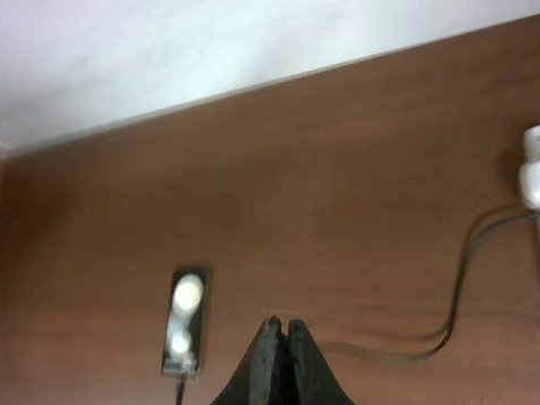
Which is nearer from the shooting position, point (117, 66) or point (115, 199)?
point (117, 66)

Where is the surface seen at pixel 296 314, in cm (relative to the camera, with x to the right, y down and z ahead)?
(3.7, 15.4, 50.3)

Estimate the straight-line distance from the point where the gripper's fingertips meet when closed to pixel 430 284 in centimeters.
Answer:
40.0

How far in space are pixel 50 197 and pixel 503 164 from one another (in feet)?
3.015

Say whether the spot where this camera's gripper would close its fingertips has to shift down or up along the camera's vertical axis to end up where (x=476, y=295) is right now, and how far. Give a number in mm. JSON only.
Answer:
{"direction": "down", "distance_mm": 74}

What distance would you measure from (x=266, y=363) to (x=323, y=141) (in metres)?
0.540

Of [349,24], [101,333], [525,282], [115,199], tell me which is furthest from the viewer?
[115,199]

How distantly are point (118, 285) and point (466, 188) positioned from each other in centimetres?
59.5

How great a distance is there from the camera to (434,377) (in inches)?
15.88

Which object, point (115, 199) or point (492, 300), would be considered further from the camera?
point (115, 199)

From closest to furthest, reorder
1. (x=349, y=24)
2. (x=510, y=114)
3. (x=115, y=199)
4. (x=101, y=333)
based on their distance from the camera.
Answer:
(x=510, y=114), (x=349, y=24), (x=101, y=333), (x=115, y=199)

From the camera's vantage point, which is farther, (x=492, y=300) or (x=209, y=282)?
(x=209, y=282)

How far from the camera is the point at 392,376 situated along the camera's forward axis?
0.423 m

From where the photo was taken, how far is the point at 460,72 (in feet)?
1.706

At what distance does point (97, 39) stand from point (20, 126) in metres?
0.443

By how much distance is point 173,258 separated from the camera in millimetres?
639

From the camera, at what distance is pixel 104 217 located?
761 mm

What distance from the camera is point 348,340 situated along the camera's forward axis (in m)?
0.460

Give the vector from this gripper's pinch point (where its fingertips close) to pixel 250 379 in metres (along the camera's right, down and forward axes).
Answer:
(-0.008, -0.004, -0.032)

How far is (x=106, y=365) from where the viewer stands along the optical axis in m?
0.623

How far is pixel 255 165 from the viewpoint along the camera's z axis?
2.067 feet

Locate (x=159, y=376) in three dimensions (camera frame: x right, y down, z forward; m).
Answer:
(-0.170, 0.268, 0.569)

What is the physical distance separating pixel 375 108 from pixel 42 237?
2.482 feet

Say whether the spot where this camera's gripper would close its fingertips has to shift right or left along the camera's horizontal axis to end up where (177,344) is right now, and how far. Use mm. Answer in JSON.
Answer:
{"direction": "left", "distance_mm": 146}

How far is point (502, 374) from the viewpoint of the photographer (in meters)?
0.376

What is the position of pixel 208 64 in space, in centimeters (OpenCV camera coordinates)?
(-10.7, -24.3, 64.8)

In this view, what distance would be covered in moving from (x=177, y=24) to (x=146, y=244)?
37.9 cm
